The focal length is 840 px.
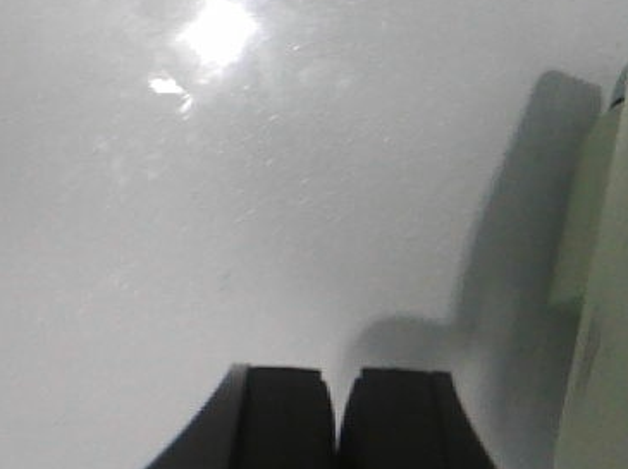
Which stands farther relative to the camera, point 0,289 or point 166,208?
point 166,208

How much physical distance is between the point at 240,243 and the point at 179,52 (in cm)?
8.2

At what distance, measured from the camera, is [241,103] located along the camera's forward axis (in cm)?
34.8

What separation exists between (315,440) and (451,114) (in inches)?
11.51

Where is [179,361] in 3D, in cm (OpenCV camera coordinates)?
(-5.0, 4.8, 31.8)

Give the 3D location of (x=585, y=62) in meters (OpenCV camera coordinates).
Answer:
(0.128, -0.081, 0.396)

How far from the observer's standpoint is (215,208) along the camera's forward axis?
33.5cm

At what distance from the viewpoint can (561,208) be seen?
0.376 m

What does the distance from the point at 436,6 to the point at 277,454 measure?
322 millimetres

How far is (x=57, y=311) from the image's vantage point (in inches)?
12.23

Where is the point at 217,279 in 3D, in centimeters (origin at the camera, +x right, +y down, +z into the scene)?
(-3.7, 1.7, 32.9)

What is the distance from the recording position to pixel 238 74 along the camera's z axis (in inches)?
13.80

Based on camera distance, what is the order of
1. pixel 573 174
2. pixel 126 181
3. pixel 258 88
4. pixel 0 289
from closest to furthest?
pixel 0 289, pixel 126 181, pixel 258 88, pixel 573 174

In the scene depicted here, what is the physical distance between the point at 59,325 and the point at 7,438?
42 mm

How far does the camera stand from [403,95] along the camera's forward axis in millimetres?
368

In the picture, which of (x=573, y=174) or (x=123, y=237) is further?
(x=573, y=174)

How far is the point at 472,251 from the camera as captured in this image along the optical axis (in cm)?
35.9

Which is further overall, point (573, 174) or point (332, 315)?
point (573, 174)

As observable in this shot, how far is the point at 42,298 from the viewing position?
31.0 cm

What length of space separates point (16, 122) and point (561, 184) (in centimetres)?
23.1

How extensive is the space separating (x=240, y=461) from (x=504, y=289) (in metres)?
0.282

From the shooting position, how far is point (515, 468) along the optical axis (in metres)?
0.343

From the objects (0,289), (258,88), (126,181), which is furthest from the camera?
(258,88)
